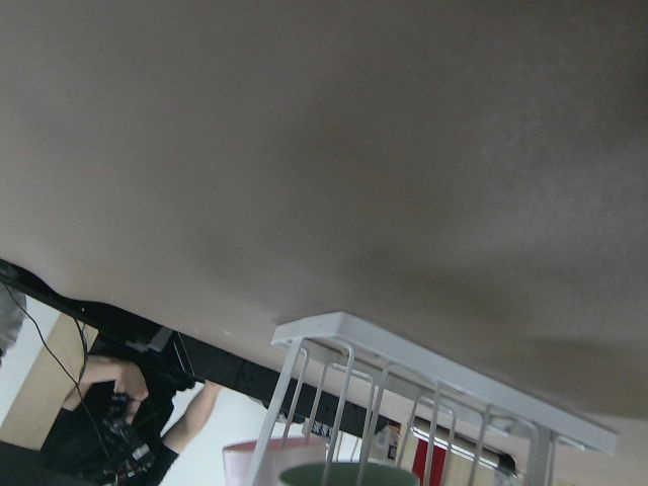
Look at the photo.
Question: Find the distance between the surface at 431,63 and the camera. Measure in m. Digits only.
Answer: 0.089

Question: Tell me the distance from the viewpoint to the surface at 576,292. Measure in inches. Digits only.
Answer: 6.0

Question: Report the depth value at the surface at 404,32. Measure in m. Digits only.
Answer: 0.085

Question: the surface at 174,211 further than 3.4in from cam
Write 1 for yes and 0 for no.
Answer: 1

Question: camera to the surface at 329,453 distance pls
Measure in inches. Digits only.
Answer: 10.8

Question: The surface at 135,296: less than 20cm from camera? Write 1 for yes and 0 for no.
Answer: 0

